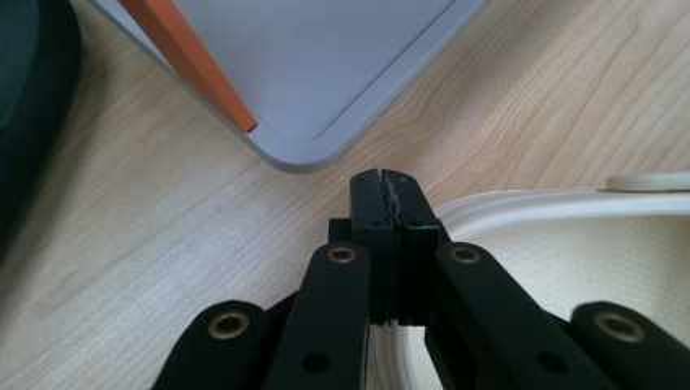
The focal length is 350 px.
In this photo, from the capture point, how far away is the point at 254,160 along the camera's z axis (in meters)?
0.152

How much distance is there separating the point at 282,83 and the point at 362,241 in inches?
3.86

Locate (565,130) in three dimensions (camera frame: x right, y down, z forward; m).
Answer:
(0.110, -0.031, 0.173)

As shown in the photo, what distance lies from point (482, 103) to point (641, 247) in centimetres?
10.0

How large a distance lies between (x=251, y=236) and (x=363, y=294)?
0.090m

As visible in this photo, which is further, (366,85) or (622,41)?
(622,41)

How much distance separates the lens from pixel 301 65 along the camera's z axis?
0.516 ft

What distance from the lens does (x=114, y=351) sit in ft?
0.421

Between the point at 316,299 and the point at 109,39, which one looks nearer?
the point at 316,299

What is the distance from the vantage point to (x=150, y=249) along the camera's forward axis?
0.455 ft

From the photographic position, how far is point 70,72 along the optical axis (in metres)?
0.140

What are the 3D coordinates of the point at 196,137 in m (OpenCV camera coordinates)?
(-0.064, -0.025, 0.152)

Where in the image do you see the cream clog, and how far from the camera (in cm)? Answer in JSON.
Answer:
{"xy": [572, 244], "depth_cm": 15.9}

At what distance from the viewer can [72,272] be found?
0.133 meters

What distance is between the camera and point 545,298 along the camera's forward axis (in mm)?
151

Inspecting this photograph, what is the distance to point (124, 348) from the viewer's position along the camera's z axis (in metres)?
0.129
